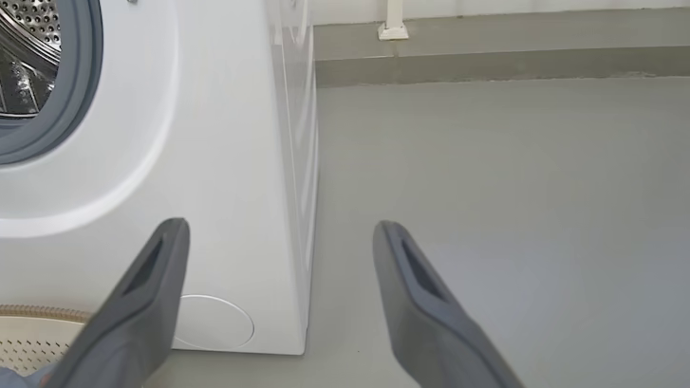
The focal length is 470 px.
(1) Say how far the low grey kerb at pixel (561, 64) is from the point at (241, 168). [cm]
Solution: 93.2 cm
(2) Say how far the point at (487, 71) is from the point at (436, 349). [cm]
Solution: 109.4 cm
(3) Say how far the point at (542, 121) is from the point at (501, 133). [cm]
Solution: 8.8 cm
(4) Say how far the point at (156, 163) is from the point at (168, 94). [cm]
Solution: 6.3 cm
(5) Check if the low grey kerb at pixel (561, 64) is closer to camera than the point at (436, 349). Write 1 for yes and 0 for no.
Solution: 0
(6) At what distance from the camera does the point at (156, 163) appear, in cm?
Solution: Looks like 36.9 cm.
